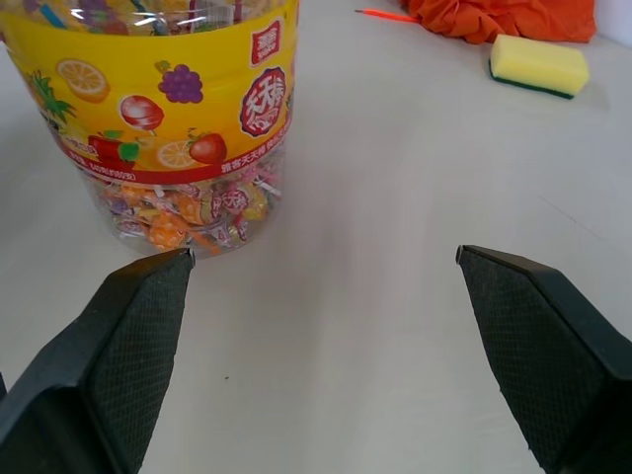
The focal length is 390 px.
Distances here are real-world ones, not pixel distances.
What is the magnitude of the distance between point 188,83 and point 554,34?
593 mm

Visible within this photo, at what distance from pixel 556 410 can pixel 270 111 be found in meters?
0.172

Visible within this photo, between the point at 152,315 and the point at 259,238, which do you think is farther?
the point at 259,238

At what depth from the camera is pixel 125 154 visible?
182 mm

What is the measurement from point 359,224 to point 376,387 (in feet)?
0.379

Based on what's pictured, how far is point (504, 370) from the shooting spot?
8.0 centimetres

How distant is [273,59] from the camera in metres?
0.176

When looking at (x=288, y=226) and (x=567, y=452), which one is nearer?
(x=567, y=452)

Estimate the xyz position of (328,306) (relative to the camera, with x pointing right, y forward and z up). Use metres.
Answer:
(0.012, 0.240, -0.044)

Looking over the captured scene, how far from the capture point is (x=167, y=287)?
8.5 centimetres

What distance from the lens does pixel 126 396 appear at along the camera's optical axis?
0.211ft

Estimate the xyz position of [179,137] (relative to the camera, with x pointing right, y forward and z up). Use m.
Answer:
(-0.058, 0.177, 0.044)

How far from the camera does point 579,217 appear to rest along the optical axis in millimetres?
313

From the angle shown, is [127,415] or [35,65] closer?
[127,415]

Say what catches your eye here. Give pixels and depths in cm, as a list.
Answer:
- jar (167, 109): 16.4 cm

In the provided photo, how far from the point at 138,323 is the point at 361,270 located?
20.0 cm

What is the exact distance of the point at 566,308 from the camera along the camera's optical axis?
0.066 metres

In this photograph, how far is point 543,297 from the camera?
69 mm
